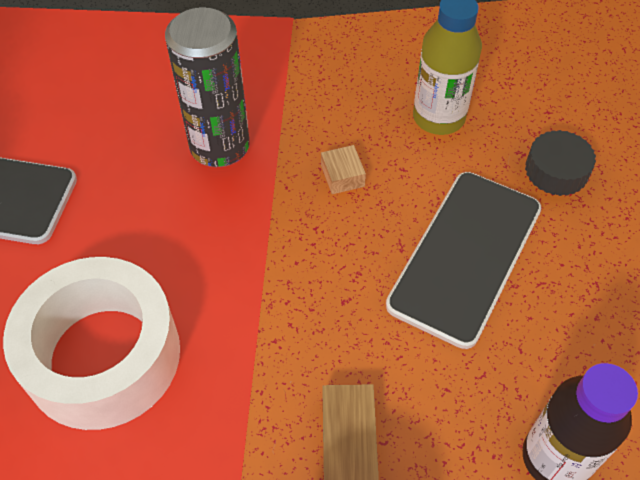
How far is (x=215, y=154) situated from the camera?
0.653m

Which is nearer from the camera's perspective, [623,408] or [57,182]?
[623,408]

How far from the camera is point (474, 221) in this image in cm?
63.0

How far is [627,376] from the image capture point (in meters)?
0.437

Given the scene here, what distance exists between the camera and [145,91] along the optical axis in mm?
722

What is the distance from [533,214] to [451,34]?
0.522 feet

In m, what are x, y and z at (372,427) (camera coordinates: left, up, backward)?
(-0.035, -0.126, -0.522)

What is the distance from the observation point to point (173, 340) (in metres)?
0.550

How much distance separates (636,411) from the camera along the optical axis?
549mm

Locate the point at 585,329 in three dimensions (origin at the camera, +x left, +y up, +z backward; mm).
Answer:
(-200, -67, -585)

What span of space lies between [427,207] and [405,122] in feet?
0.313

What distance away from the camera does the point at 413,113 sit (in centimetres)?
70.2

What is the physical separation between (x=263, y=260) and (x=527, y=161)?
241 millimetres

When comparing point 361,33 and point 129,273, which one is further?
point 361,33

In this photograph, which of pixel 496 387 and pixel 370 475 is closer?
pixel 370 475

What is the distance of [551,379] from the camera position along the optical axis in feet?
1.846

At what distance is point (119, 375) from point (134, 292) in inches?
2.48

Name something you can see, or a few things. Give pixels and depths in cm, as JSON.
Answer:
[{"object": "bottle", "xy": [448, 68], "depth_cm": 62.6}, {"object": "block", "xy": [343, 169], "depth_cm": 64.8}]
